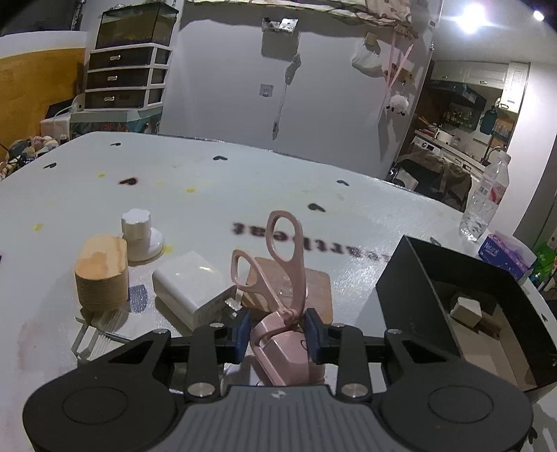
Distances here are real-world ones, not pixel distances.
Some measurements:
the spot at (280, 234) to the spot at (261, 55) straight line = 973 mm.
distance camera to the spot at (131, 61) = 665 mm.
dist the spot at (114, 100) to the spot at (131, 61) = 175 mm.
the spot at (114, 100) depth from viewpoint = 745 mm.
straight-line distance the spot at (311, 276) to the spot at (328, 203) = 209 mm.
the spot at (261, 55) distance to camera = 846 mm.
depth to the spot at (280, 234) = 303 mm.
